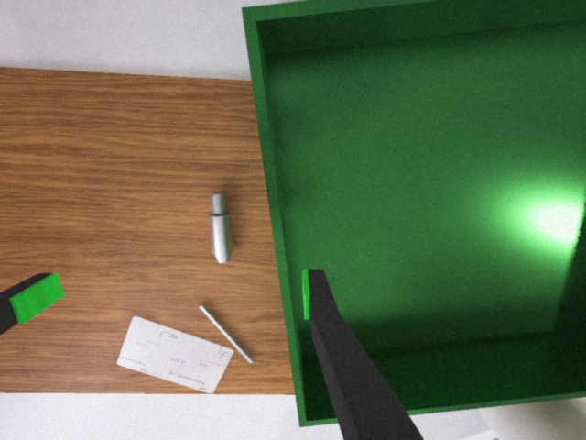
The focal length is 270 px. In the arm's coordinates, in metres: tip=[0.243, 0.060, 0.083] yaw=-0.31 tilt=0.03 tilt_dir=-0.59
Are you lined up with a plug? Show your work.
Plug: at (220, 228)
Spot straight below the gripper: (216, 232)
Gap right in the picture ≈ 0.002 m
Gap up in the picture ≈ 0.003 m
Picture right, in the arm's axes = (cos(yaw), sin(yaw)) = (cos(-0.31), sin(-0.31)) = (0.952, -0.305)
Picture up, in the arm's axes = (-sin(yaw), cos(yaw)) = (0.305, 0.952)
Move = gap right * picture right + gap up * picture up = 0.002 * (0.952, -0.305) + 0.003 * (0.305, 0.952) = (0.003, 0.002) m
New position = tip + move = (0.243, 0.060) + (0.003, 0.002) = (0.246, 0.062) m
Length of the move = sqrt(0.003^2 + 0.002^2) = 0.004 m
Lined up (within 0.02 m)? 0.004 < 0.02, so yes
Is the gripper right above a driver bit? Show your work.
Driver bit: at (225, 332)
Spot straight below the gripper: (216, 232)
Gap right in the picture ≈ -0.005 m (measured in the arm's xy plane; from this camera angle, the point appears right of the landing spot)
Gap up in the picture ≈ -0.090 m
Picture right, in the arm's axes = (cos(yaw), sin(yaw)) = (cos(-0.31), sin(-0.31)) = (0.952, -0.305)
Picture up, in the arm's axes = (-sin(yaw), cos(yaw)) = (0.305, 0.952)
Move = gap right * picture right + gap up * picture up = -0.005 * (0.952, -0.305) + (-0.090) * (0.305, 0.952) = (-0.032, -0.084) m
New position = tip + move = (0.243, 0.060) + (-0.032, -0.084) = (0.211, -0.024) m
Length of the move = sqrt((-0.032)^2 + (-0.084)^2) = 0.090 m
Lined up (within 0.02 m)? 0.090 >= 0.02, so no
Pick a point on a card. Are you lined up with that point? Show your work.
Card: at (173, 355)
Spot straight below the gripper: (216, 232)
Gap right in the picture ≈ -0.052 m
Gap up in the picture ≈ -0.114 m
Picture right, in the arm's axes = (cos(yaw), sin(yaw)) = (cos(-0.31), sin(-0.31)) = (0.952, -0.305)
Picture up, in the arm's axes = (-sin(yaw), cos(yaw)) = (0.305, 0.952)
Move = gap right * picture right + gap up * picture up = -0.052 * (0.952, -0.305) + (-0.114) * (0.305, 0.952) = (-0.084, -0.093) m
New position = tip + move = (0.243, 0.060) + (-0.084, -0.093) = (0.159, -0.033) m
Length of the move = sqrt((-0.084)^2 + (-0.093)^2) = 0.125 m
Lined up (within 0.02 m)? 0.125 >= 0.02, so no
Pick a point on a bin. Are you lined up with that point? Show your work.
Bin: at (429, 191)
Spot straight below the gripper: (216, 232)
Gap right in the picture ≈ 0.147 m
Gap up in the picture ≈ 0.022 m
Picture right, in the arm's axes = (cos(yaw), sin(yaw)) = (cos(-0.31), sin(-0.31)) = (0.952, -0.305)
Picture up, in the arm's axes = (-sin(yaw), cos(yaw)) = (0.305, 0.952)
Move = gap right * picture right + gap up * picture up = 0.147 * (0.952, -0.305) + 0.022 * (0.305, 0.952) = (0.147, -0.024) m
New position = tip + move = (0.243, 0.060) + (0.147, -0.024) = (0.390, 0.036) m
Length of the move = sqrt(0.147^2 + (-0.024)^2) = 0.149 m
Lined up (within 0.02 m)? 0.149 >= 0.02, so no
